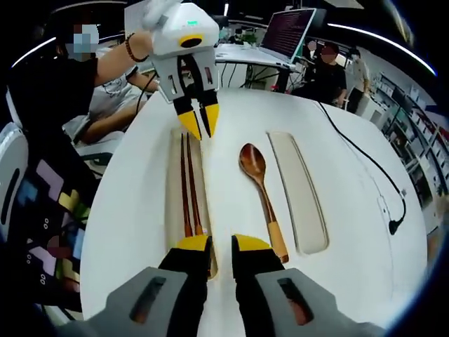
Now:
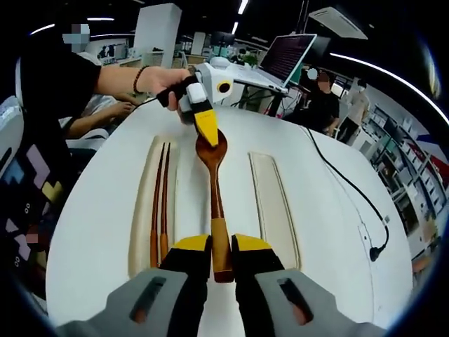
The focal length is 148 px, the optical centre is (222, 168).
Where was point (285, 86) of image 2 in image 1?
[292, 62]
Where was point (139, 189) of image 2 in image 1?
[166, 183]
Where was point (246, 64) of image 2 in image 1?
[245, 43]
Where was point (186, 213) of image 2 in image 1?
[217, 200]
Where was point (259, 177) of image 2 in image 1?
[281, 155]
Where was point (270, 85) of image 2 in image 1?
[277, 62]
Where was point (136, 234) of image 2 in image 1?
[170, 229]
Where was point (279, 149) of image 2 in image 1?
[295, 125]
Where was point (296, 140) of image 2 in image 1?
[309, 114]
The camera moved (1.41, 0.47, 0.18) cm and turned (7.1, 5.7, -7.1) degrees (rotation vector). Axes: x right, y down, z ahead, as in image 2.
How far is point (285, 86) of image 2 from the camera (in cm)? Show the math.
Same point in image 1: (292, 62)
Lens distortion: too large to triangulate
Depth ~ 39.1 cm
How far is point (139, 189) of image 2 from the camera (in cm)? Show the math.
Same point in image 1: (166, 183)
Lens distortion: too large to triangulate
Depth ~ 18.7 cm
